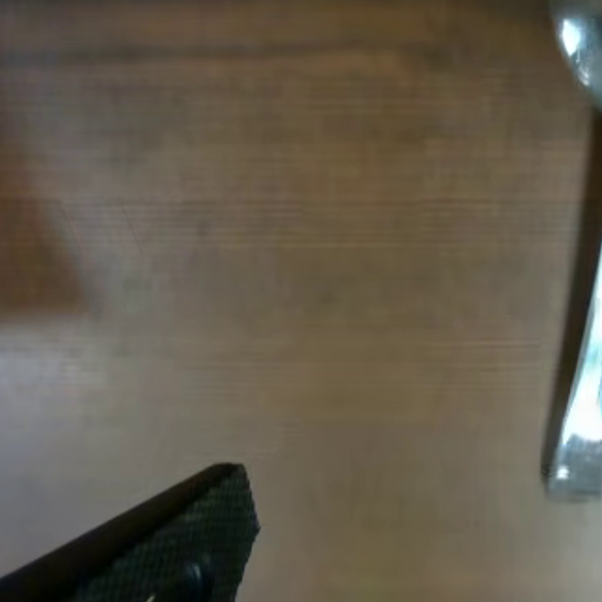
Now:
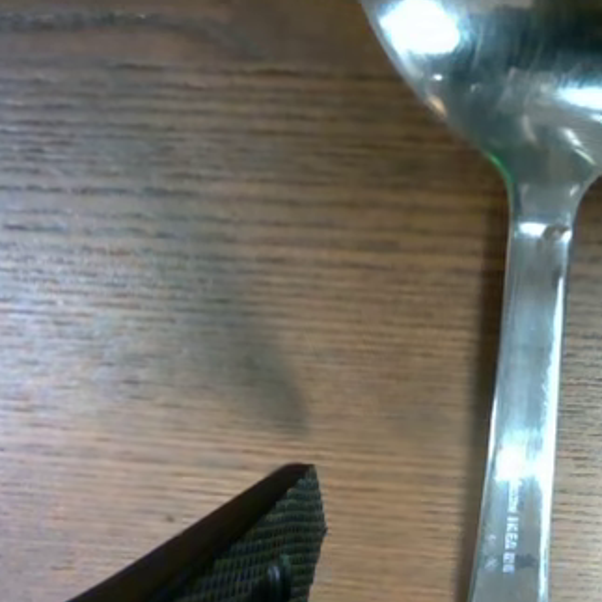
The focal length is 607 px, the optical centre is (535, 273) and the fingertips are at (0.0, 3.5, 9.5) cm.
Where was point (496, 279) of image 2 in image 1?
[595, 205]
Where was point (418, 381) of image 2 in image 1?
[533, 280]
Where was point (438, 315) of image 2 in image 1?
[551, 231]
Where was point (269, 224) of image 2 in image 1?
[445, 178]
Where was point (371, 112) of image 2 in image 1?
[521, 99]
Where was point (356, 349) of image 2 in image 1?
[491, 260]
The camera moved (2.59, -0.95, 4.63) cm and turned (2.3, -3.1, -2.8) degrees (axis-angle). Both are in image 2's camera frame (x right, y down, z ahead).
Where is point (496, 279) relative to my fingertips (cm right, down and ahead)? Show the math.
Same point in image 1: (595, 205)
Lens distortion: small
With the camera's turn undone = (595, 205) rotated by (-2.3, 3.1, 2.8) degrees = (631, 233)
Disparity in x = 631 − 496 = 135 px
Pixels from centre = 631 − 535 = 96 px
Depth = (focal length × move right − pixels from centre × move ahead) / disparity = (607 × 2.59 − 96 × 4.63) / 135 = (1572.13 − 444.48) / 135 = 1127.65 / 135 = 8.4 cm
Right of the camera = (x − centre x) × depth / focal length = (496 − 535) × 8.4 / 607 = -0.5 cm
Down from the camera = (y − centre y) × depth / focal length = (279 − 273) × 8.4 / 607 = 0.1 cm
Offset = (right, down, depth) − fingertips = (-0.5, 0.1, 8.4) − (0.0, 3.5, 9.5) = (-0.5, -3.4, -1.1) cm
If I closed now, would that point be between the fingertips? no
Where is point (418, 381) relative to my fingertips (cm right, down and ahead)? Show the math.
Same point in image 1: (533, 280)
Lens distortion: small
With the camera's turn undone = (533, 280) rotated by (-2.3, 3.1, 2.8) degrees = (565, 305)
Disparity in x = 565 − 418 = 147 px
Pixels from centre = 565 − 535 = 30 px
Depth = (focal length × move right − pixels from centre × move ahead) / disparity = (607 × 2.59 − 30 × 4.63) / 147 = (1572.13 − 138.9) / 147 = 1433.23 / 147 = 9.7 cm
Right of the camera = (x − centre x) × depth / focal length = (418 − 535) × 9.7 / 607 = -1.9 cm
Down from the camera = (y − centre y) × depth / focal length = (381 − 273) × 9.7 / 607 = 1.7 cm
Offset = (right, down, depth) − fingertips = (-1.9, 1.7, 9.7) − (0.0, 3.5, 9.5) = (-1.9, -1.8, 0.2) cm
If I closed now, would that point be between the fingertips? maybe
